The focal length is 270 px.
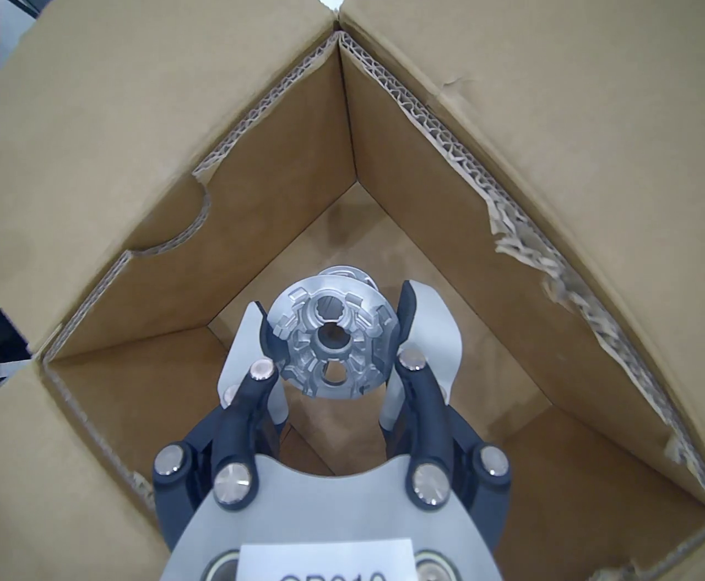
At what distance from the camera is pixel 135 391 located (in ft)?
0.570

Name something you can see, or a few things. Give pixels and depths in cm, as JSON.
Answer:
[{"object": "open box", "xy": [276, 220], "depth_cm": 20.9}]

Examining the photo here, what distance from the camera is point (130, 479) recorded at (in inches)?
5.52

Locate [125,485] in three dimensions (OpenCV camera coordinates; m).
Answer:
(-0.116, 0.098, 0.138)

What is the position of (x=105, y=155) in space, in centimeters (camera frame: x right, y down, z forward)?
(-11.4, -7.0, 11.9)

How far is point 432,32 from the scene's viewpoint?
0.315ft

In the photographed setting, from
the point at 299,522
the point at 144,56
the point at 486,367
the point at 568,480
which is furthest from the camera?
the point at 486,367

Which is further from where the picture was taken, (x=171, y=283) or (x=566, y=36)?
(x=171, y=283)

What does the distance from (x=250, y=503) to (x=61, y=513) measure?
16.8 cm

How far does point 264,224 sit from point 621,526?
302mm

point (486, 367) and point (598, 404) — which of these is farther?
point (486, 367)

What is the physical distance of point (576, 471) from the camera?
0.190 metres

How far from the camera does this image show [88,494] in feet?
0.443

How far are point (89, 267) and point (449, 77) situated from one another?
7.36 inches

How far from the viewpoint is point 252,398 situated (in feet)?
0.277

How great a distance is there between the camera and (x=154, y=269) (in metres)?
0.152

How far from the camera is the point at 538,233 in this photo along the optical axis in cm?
10.3

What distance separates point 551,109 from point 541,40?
27mm
